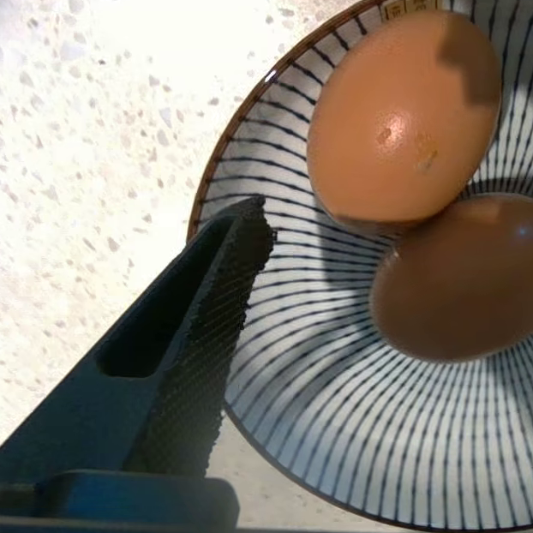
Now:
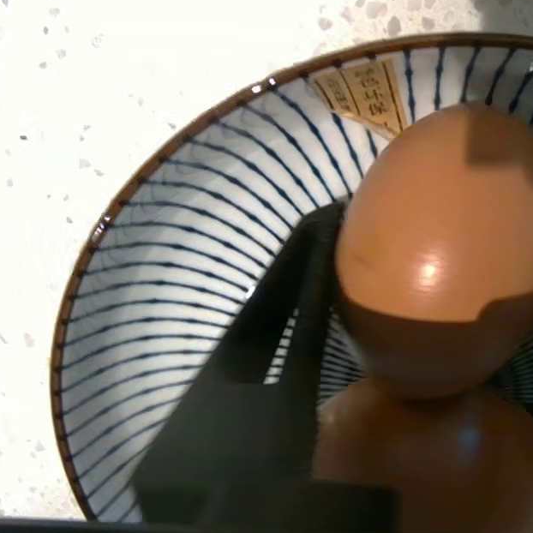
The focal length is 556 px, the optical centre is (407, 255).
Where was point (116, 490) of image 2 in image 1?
hidden
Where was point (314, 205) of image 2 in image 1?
hidden
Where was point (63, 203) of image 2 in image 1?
[137, 117]
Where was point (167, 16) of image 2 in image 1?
out of view
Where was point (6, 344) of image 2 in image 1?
[93, 249]
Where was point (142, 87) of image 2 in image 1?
[199, 9]
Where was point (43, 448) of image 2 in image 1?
hidden
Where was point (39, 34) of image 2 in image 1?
out of view
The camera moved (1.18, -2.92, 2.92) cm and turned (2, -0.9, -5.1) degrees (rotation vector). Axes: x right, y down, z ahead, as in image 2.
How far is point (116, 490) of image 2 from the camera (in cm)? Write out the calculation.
Match in image 1: hidden, so can't triangulate
Depth ≈ 13.5 cm
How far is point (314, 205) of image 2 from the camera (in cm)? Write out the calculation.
Match in image 1: hidden, so can't triangulate
Depth ≈ 13.6 cm
